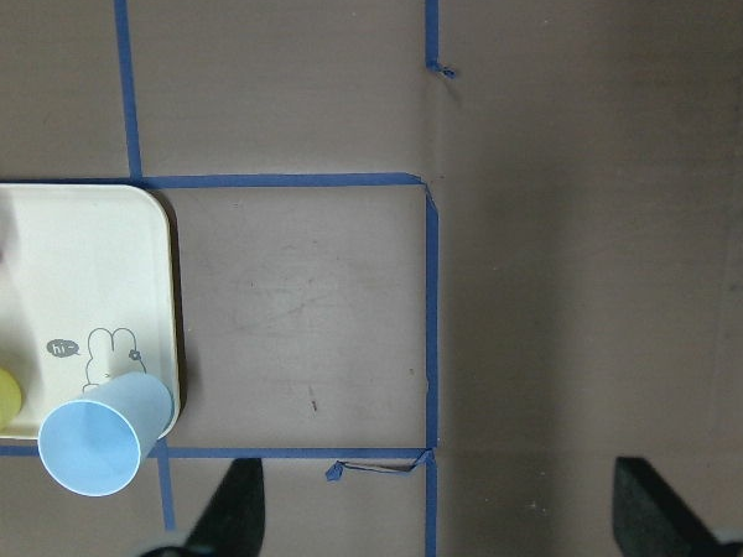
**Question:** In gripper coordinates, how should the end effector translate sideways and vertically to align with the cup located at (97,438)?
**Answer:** 0.264 m left, 0.123 m down

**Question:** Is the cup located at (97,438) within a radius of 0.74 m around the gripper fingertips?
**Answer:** yep

